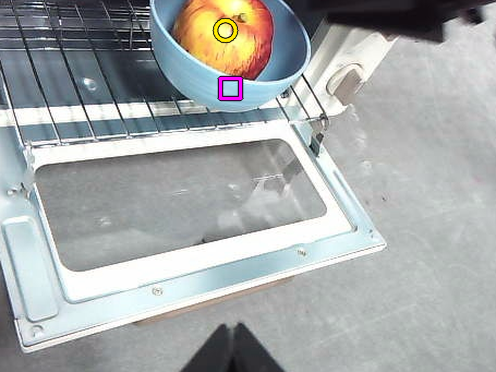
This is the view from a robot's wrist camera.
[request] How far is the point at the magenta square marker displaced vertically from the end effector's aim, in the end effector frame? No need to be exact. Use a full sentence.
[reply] Seen from the wrist camera, the point at the magenta square marker sits off the gripper axis vertically, at 36 millimeters up.
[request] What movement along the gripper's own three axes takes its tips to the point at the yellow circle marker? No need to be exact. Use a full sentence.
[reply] I can touch the point at the yellow circle marker with my fingertips by moving 6 millimeters left, 72 millimeters up and 250 millimeters forward.
